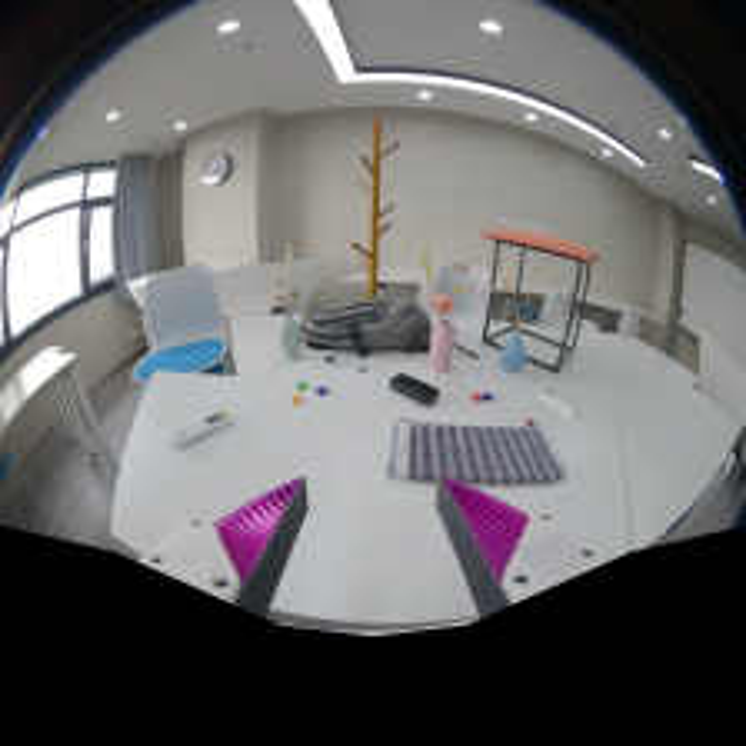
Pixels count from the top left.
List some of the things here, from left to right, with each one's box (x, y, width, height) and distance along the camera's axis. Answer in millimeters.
white chair: [133, 266, 93, 117], 1223 mm
white remote control: [167, 410, 66, 40], 532 mm
white chair: [213, 260, 113, 56], 1714 mm
green vase: [280, 313, 23, 47], 894 mm
gray backpack: [300, 296, 130, 60], 970 mm
wooden coat rack: [353, 117, 47, 183], 1431 mm
striped cloth: [386, 420, 180, 66], 559 mm
black case: [390, 373, 50, 33], 747 mm
pink vase: [430, 320, 26, 53], 837 mm
white chair: [436, 263, 54, 57], 1984 mm
blue vase: [500, 333, 26, 40], 871 mm
white chair: [536, 290, 60, 43], 2316 mm

